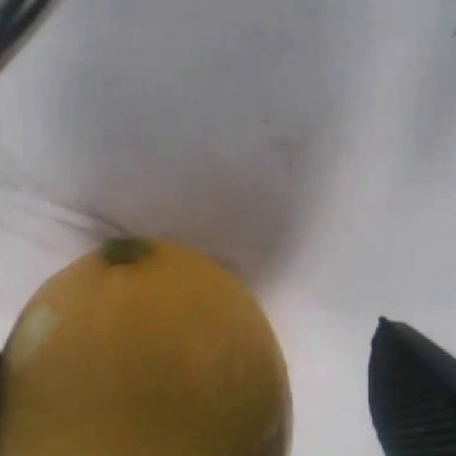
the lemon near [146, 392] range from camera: 9.5 cm
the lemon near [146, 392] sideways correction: left by 0.7 cm
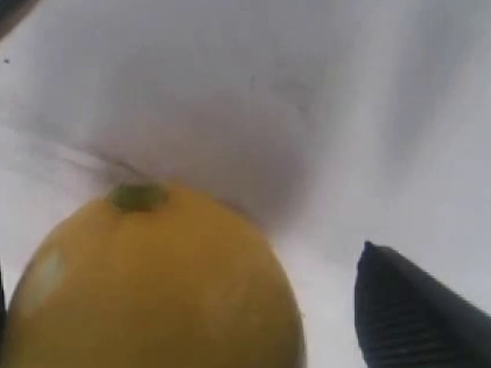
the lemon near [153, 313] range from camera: 9.3 cm
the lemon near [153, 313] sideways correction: left by 0.5 cm
